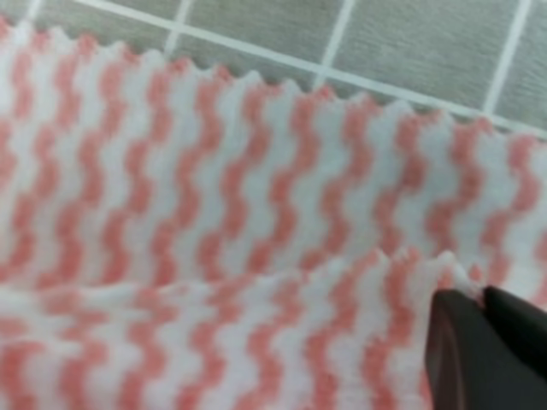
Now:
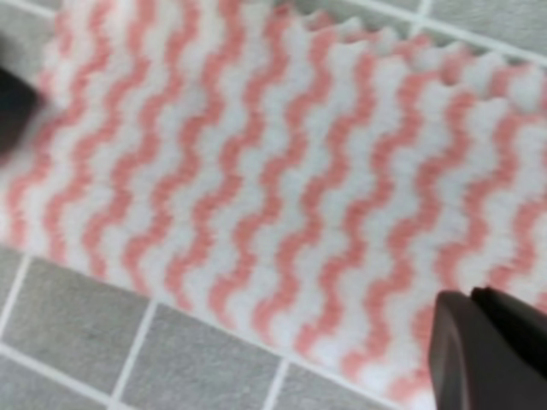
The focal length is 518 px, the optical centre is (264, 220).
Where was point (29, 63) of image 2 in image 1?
out of view
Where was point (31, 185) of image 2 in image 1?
out of view
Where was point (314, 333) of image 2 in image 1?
out of view
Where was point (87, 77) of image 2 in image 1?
out of view
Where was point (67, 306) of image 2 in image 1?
out of view
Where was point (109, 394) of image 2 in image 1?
out of view
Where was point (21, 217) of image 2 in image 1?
out of view
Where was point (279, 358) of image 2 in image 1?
out of view
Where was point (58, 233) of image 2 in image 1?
out of view
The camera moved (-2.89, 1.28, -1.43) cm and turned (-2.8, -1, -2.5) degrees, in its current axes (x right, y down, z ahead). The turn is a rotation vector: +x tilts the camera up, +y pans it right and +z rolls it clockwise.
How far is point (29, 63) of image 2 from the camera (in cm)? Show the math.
In image 1: out of view, so can't triangulate
Depth by eye ≈ 18.5 cm
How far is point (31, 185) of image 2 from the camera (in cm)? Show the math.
In image 1: out of view, so can't triangulate
Depth by eye ≈ 18.2 cm
